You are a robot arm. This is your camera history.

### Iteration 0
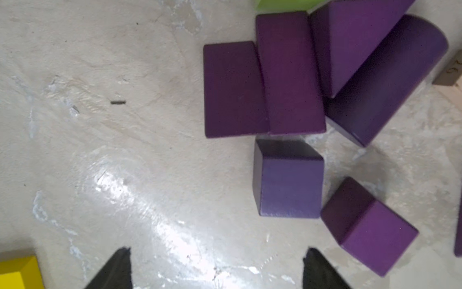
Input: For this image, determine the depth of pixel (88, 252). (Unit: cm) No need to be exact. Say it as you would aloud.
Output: eighteen centimetres
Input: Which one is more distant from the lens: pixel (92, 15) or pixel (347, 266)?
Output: pixel (347, 266)

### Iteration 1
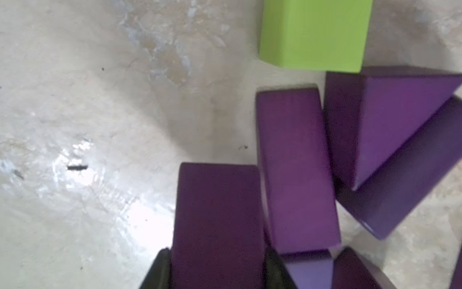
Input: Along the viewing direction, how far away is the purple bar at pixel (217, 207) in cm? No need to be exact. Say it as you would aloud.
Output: ten centimetres
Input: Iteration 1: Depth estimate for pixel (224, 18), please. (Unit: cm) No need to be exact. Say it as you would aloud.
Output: eleven centimetres
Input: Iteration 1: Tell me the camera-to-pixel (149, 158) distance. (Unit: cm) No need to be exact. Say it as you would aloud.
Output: thirteen centimetres
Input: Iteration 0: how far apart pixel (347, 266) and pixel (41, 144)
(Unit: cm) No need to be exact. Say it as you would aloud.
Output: twenty centimetres
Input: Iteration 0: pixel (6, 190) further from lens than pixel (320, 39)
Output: yes
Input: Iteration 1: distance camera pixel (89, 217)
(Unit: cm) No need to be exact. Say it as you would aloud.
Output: thirteen centimetres
